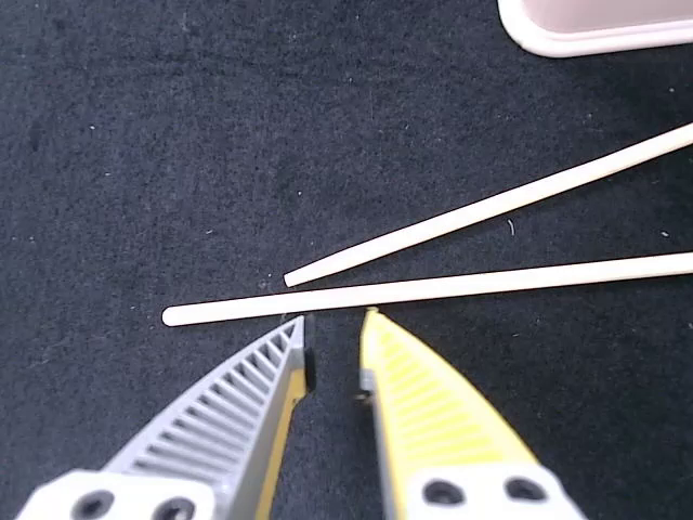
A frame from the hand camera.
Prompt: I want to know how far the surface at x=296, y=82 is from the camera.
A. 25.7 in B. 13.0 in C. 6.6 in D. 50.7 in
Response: C

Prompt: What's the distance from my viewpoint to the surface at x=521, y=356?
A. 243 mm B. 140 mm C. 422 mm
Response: B

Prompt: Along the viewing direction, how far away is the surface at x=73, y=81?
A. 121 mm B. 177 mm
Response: B

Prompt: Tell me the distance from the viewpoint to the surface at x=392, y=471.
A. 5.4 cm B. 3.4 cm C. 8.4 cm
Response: C

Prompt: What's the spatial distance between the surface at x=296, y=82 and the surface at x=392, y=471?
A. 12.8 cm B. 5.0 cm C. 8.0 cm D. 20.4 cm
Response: A

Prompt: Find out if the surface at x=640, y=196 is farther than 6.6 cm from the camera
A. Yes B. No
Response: A

